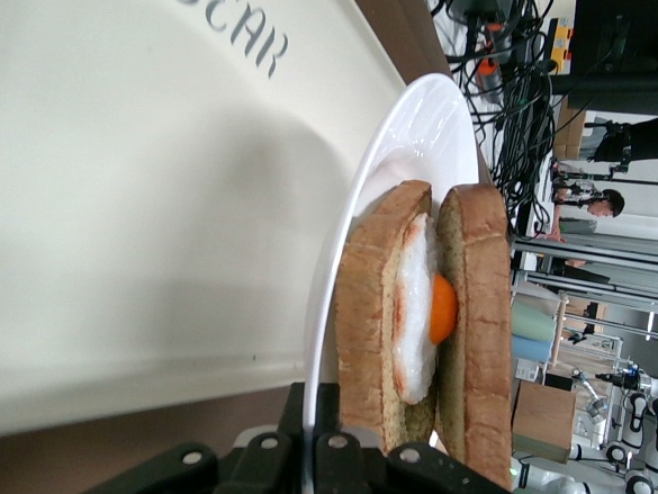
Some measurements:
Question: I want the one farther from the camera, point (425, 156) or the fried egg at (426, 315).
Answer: Point (425, 156).

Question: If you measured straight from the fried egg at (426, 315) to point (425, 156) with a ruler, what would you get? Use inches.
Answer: 3.5 inches.

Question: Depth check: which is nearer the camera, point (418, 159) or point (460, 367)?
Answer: Point (460, 367).

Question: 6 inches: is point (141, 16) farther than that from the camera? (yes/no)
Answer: Yes.

